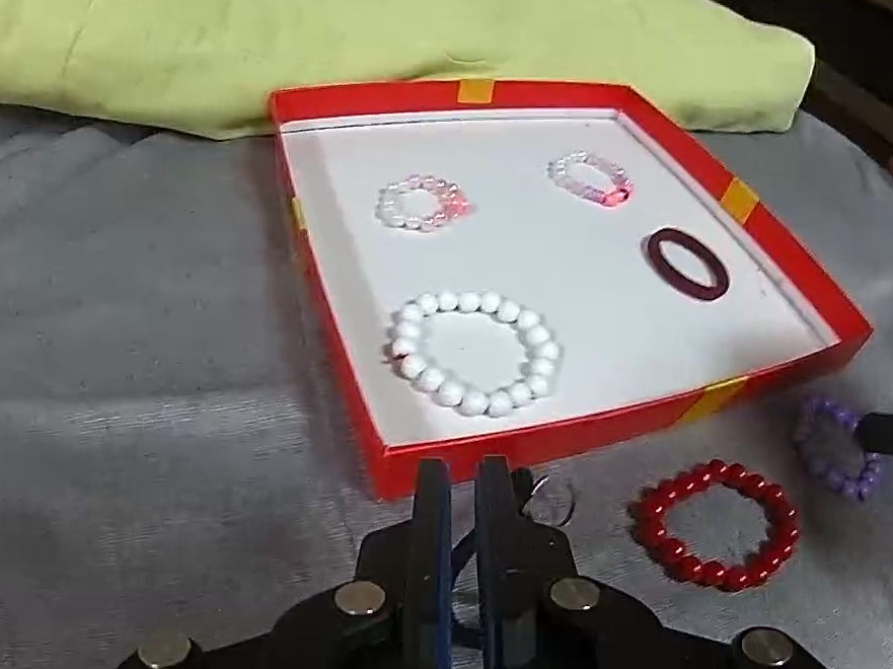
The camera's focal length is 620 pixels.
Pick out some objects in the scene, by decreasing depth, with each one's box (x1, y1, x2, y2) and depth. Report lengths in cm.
pink beaded bracelet: [547, 151, 632, 208], 36.6 cm
red and white box: [270, 80, 872, 498], 36.0 cm
white beaded bracelet: [389, 290, 562, 419], 25.6 cm
purple beaded bracelet: [793, 396, 882, 502], 23.1 cm
red beaded bracelet: [635, 460, 801, 592], 20.8 cm

